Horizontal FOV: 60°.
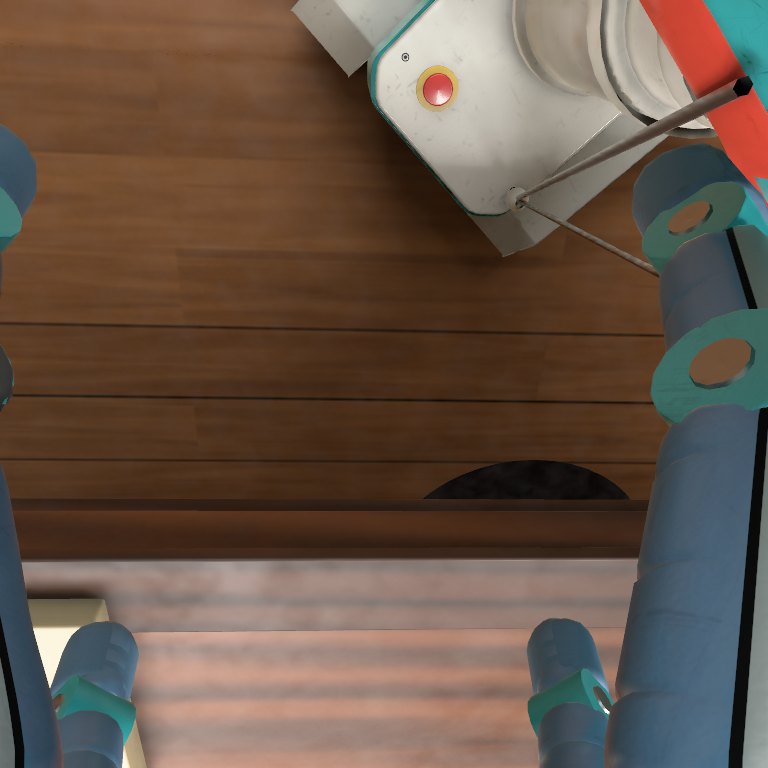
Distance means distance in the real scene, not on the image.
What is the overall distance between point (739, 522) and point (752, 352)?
0.71 inches

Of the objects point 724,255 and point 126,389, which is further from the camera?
point 126,389

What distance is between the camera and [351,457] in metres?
1.277

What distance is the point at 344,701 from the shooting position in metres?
0.441

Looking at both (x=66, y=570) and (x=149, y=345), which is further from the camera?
(x=149, y=345)

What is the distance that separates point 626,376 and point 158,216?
2.813 feet

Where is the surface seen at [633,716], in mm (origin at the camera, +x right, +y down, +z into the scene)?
(18, 24, 47)

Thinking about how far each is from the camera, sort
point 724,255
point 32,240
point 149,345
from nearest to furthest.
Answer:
point 724,255 < point 32,240 < point 149,345

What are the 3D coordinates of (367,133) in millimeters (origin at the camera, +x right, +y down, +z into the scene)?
(-25, -373, 982)

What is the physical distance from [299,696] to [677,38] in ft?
1.371

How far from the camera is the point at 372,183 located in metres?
1.019

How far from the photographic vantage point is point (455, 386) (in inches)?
47.58

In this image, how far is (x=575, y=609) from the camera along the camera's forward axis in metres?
0.400

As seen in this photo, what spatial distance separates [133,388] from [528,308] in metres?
0.712

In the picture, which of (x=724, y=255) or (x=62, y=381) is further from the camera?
(x=62, y=381)

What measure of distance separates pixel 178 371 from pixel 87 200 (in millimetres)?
315

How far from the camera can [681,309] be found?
2.89 inches

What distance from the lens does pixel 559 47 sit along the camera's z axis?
0.588 meters

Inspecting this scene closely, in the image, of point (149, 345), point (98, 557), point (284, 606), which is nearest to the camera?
point (98, 557)

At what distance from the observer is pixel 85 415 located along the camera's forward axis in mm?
1201

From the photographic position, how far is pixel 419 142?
76.4 centimetres

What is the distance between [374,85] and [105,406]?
0.768 meters

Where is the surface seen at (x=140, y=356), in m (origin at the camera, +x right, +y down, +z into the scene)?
(-0.424, -0.048, 1.147)
